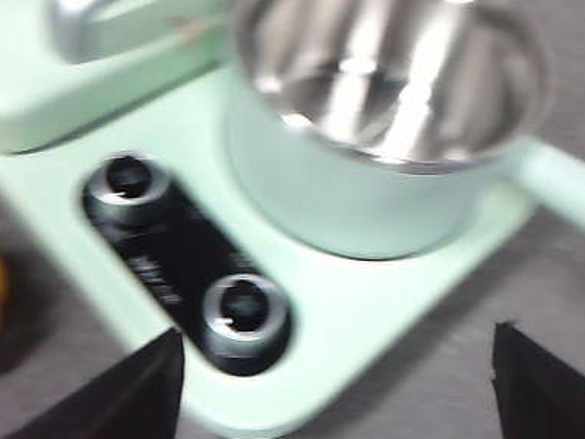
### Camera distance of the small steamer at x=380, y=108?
Approx. 38.2 cm.

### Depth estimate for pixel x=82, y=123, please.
Approx. 36.5 cm.

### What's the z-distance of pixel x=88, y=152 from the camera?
Approx. 36.4 cm.

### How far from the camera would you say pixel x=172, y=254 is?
Approx. 33.9 cm.

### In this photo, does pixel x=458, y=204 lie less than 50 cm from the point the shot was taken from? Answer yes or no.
Yes.

